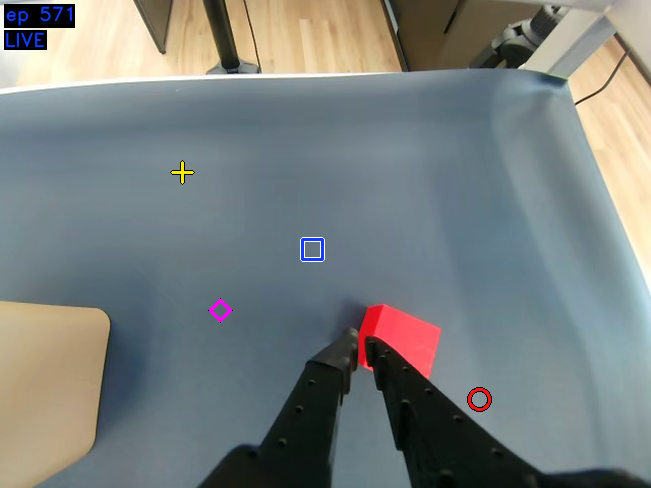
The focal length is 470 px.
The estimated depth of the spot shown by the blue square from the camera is 23.6 centimetres.
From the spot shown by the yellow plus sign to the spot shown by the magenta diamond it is 8.0 centimetres.
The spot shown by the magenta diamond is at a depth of 21.8 centimetres.
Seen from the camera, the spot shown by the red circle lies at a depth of 20.8 centimetres.
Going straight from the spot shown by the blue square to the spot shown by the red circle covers 11.5 centimetres.
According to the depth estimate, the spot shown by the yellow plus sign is 24.6 centimetres from the camera.
